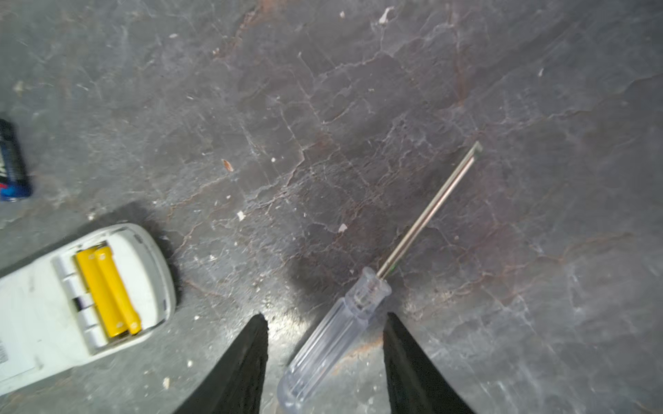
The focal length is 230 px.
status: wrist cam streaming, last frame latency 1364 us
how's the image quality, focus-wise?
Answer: A bit soft, gripper fingers blurry
In this picture, how far from the camera is the screwdriver located at (323, 351)? I need it in millimeters.
Answer: roughly 120 mm
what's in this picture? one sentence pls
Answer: A clear-handled screwdriver lies on a dark, cracked stone-like surface between two black gripper fingers, with a white device holding yellow batteries at the left and part of a dark blue cylindrical item at the left edge.
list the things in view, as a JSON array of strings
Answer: ["screwdriver with clear handle", "white device with open battery compartment", "yellow batteries", "dark blue cylindrical item", "black gripper fingers"]
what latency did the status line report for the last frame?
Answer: The last frame latency was 1364 us.
Looking at the wrist feed, should the fingers be moved up or down to point at the screwdriver located at (323, 351)?
Answer: down
